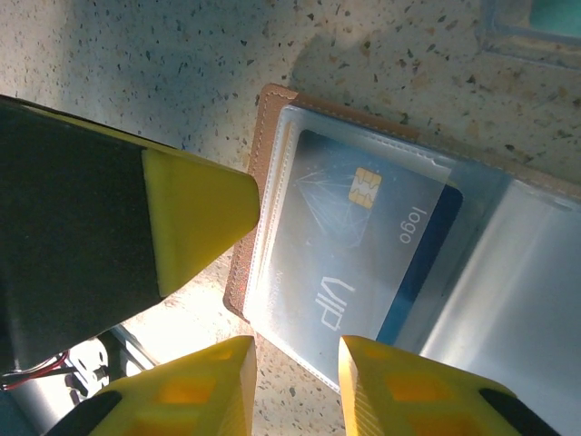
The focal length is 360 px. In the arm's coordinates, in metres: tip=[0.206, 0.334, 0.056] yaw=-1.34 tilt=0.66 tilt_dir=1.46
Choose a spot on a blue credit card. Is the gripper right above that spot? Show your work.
Blue credit card: pixel (366, 222)
Going straight down, the gripper lands at: (355, 304)
Offset right in the picture ≈ 0.003 m
Offset up in the picture ≈ 0.029 m
Picture right, in the arm's axes = (cos(yaw), sin(yaw)) = (cos(-1.34), sin(-1.34)) = (0.229, -0.973)
Picture up, in the arm's axes = (-sin(yaw), cos(yaw)) = (0.973, 0.229)
Move = offset right × picture right + offset up × picture up = 0.003 × (0.229, -0.973) + 0.029 × (0.973, 0.229) = (0.029, 0.004) m
Goal = tip + move = (0.206, 0.334) + (0.029, 0.004) = (0.235, 0.338) m
Distance to move = √(0.029² + 0.004²) = 0.029 m
Lined up (within 0.02 m)? 0.029 ≥ 0.02, so no
